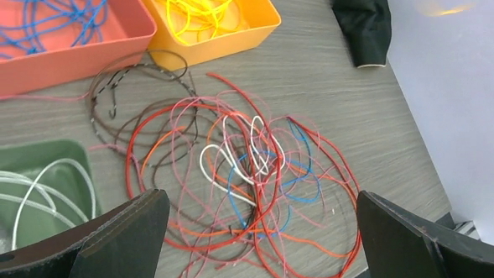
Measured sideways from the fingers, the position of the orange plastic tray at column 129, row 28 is 14.9 centimetres to the left.
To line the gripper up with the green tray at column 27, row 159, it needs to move 18.8 centimetres to the left.
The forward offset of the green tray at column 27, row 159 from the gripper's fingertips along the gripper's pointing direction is 8.5 centimetres.
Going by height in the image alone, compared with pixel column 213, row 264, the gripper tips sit higher.
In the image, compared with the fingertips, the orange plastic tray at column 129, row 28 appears higher.
